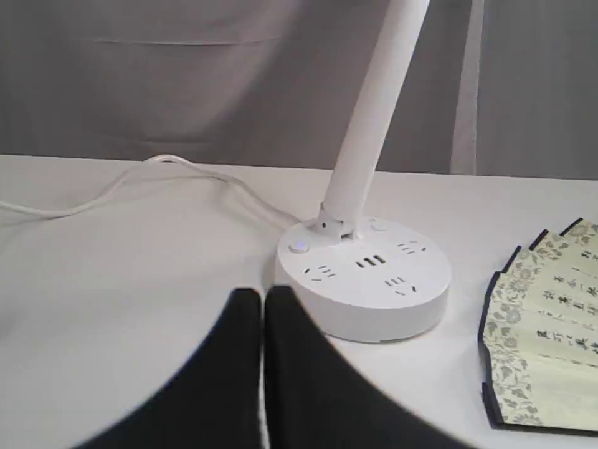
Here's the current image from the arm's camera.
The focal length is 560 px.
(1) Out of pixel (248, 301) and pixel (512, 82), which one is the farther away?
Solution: Farther: pixel (512, 82)
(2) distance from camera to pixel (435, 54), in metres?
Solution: It's roughly 1.37 m from the lens.
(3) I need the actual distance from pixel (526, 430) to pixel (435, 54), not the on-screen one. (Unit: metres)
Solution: About 1.14 m.
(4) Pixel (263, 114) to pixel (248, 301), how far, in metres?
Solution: About 1.40 m, straight-line.
